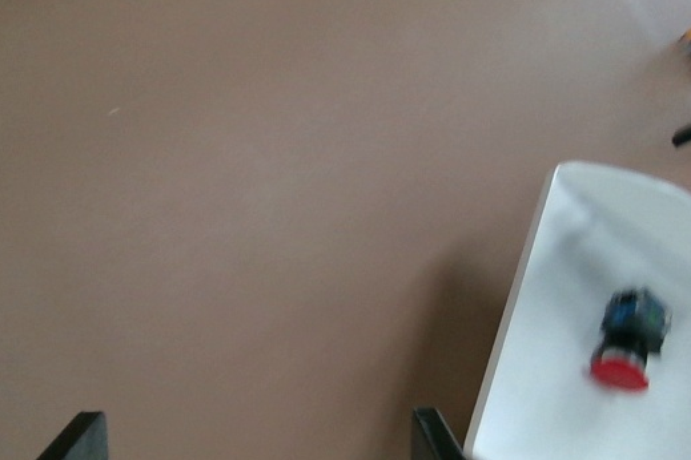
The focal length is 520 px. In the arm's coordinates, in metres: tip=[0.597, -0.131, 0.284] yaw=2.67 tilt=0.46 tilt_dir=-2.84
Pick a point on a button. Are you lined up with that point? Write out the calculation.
Button: at (625, 339)
Where the gripper would land: (167, 376)
Gap right in the image: about 0.353 m
Gap up in the image: about 0.023 m
Image right, in the arm's axes = (cos(yaw), sin(yaw)) = (cos(2.67), sin(2.67)) = (-0.891, 0.454)
Image up, in the arm's axes = (-sin(yaw), cos(yaw)) = (-0.454, -0.891)
Move = gap right * image right + gap up * image up = 0.353 * (-0.891, 0.454) + 0.023 * (-0.454, -0.891) = (-0.325, 0.140) m
New position = tip + move = (0.597, -0.131) + (-0.325, 0.140) = (0.272, 0.009) m
Length of the move = sqrt((-0.325)^2 + 0.140^2) = 0.354 m
Lined up (within 0.02 m)? 0.354 >= 0.02, so no
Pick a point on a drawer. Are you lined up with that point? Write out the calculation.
Drawer: at (558, 435)
Where the gripper would land: (167, 376)
Gap right in the image: about 0.281 m
Gap up in the image: about -0.047 m
Image right, in the arm's axes = (cos(yaw), sin(yaw)) = (cos(2.67), sin(2.67)) = (-0.891, 0.454)
Image up, in the arm's axes = (-sin(yaw), cos(yaw)) = (-0.454, -0.891)
Move = gap right * image right + gap up * image up = 0.281 * (-0.891, 0.454) + (-0.047) * (-0.454, -0.891) = (-0.229, 0.169) m
New position = tip + move = (0.597, -0.131) + (-0.229, 0.169) = (0.368, 0.038) m
Length of the move = sqrt((-0.229)^2 + 0.169^2) = 0.285 m
Lined up (within 0.02 m)? 0.285 >= 0.02, so no
